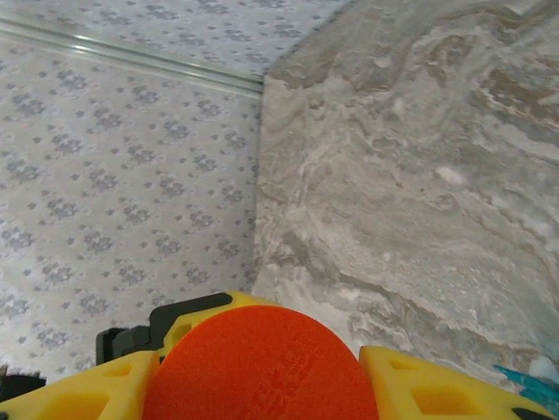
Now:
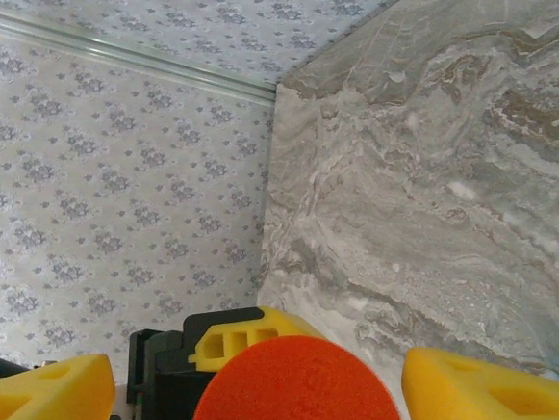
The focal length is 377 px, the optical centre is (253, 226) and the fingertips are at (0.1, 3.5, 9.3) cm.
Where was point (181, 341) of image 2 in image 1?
[148, 336]
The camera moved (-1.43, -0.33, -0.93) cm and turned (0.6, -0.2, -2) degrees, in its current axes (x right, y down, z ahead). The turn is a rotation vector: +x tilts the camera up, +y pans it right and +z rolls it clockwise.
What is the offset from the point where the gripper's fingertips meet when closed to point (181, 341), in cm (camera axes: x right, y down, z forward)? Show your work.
Match in image 1: (148, 336)
Lens distortion: small
With the camera's turn undone = (148, 336) rotated by (-0.6, 0.2, 2) degrees = (145, 336)
Shift in x = 145 - 181 = -36 px
Pixels from centre = 145 - 253 = -108 px
Depth = (focal length * move right - pixels from centre * move ahead) / shift = (377 * (-1.43) - (-108) * (-0.93)) / (-36) = (-539.11 - 100.44) / (-36) = -639.55 / (-36) = 17.8 cm
Right of the camera = (x - centre x) * depth / focal length = (181 - 253) * 17.8 / 377 = -3.4 cm
Down from the camera = (y - centre y) * depth / focal length = (341 - 226) * 17.8 / 377 = 5.4 cm
Offset = (right, down, depth) - fingertips = (-3.4, 5.4, 17.8) - (0.1, 3.5, 9.3) = (-3.5, 1.9, 8.5) cm
Between the fingers? no
